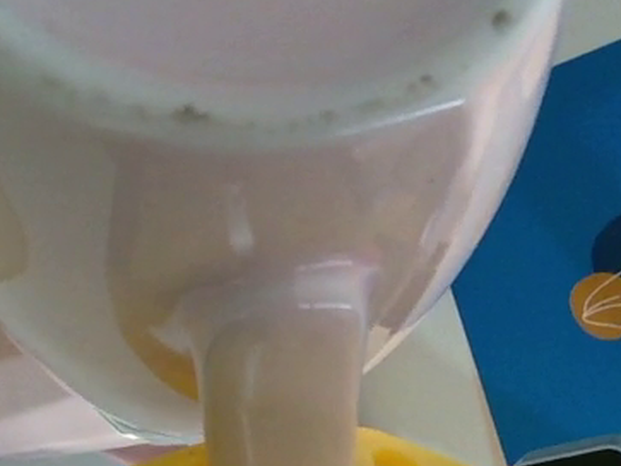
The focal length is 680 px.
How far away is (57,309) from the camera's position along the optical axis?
2.82 inches

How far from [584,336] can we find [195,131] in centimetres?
64.9

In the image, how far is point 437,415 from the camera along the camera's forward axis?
0.69 metres

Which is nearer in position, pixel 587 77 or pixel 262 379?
pixel 262 379

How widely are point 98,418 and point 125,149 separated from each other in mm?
234

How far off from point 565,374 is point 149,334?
64.1 cm

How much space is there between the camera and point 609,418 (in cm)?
62.7

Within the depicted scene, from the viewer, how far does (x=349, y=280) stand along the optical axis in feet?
0.20

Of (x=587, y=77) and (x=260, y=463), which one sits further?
(x=587, y=77)

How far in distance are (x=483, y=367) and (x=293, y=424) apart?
2.133ft

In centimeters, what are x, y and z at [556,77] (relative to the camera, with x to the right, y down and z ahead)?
(23.5, -14.9, 64.9)

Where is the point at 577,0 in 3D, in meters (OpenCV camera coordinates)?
(0.253, -0.220, 0.641)

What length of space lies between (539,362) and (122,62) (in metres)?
0.66

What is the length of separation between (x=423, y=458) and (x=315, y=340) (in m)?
0.03

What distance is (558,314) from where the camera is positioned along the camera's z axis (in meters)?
0.65

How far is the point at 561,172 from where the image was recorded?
647mm

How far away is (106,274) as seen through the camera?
6.3 centimetres

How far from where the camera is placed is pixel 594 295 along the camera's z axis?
633 mm

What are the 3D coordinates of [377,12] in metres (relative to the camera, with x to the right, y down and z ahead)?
(0.006, -0.020, 0.061)

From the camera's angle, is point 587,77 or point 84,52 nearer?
point 84,52

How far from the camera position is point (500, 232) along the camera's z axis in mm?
670
